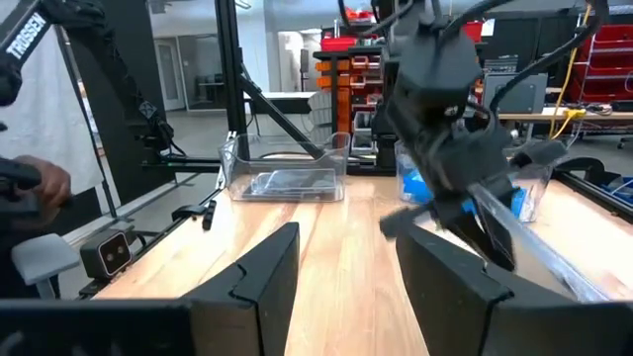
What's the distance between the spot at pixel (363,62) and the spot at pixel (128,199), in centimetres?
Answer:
approx 225.2 centimetres
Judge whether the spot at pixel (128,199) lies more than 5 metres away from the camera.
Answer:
no
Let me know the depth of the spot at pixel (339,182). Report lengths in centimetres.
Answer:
Maybe 63.0 centimetres.
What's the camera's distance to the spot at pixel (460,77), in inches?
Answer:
9.7 inches from the camera.
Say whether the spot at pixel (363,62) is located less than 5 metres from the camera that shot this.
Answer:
yes
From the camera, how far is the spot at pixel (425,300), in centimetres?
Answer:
Somewhere near 8.6 centimetres.
